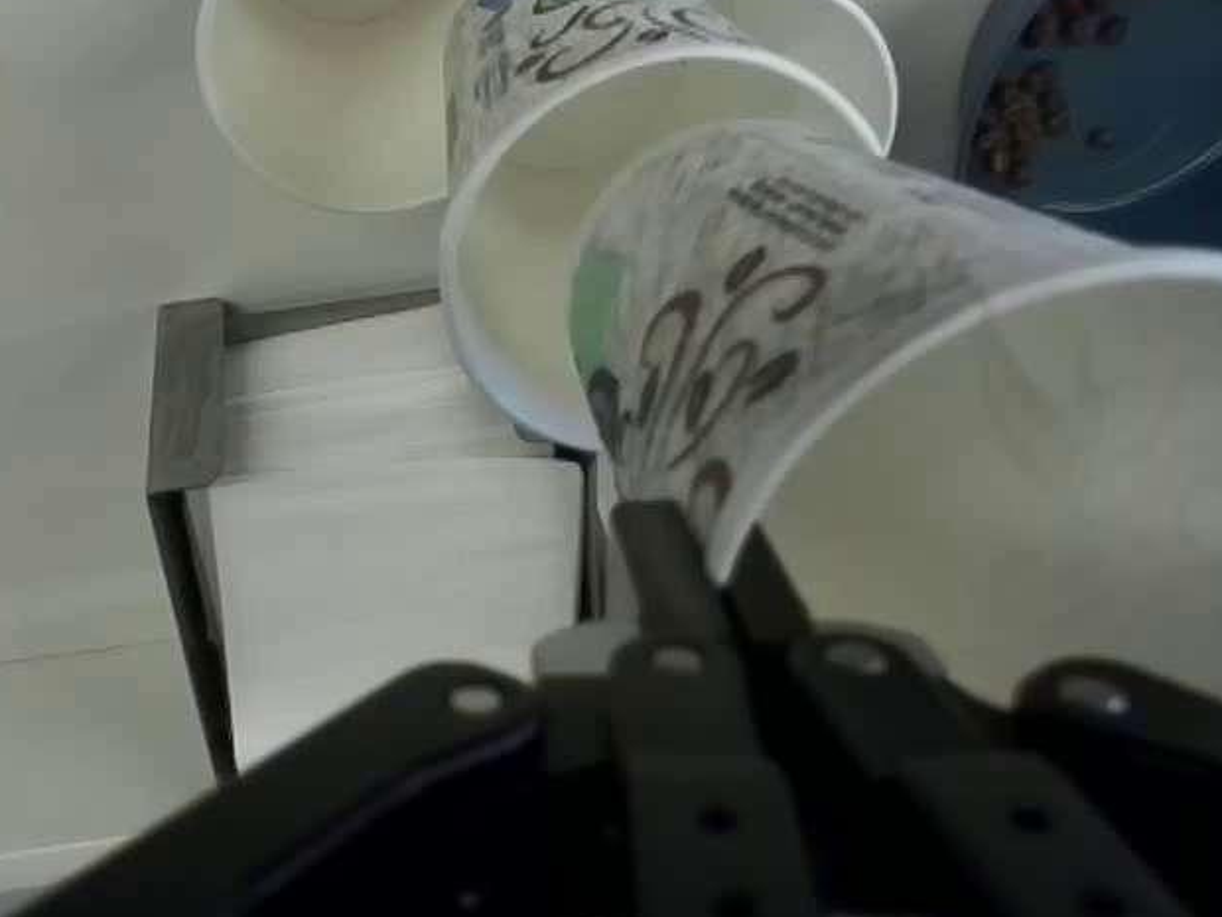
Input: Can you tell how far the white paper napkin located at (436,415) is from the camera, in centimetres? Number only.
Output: 48.0
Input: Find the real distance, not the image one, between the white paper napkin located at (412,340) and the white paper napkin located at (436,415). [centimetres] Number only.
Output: 4.0
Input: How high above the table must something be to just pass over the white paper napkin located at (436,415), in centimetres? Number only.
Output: 8.5
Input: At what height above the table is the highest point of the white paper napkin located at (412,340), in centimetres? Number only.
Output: 4.2
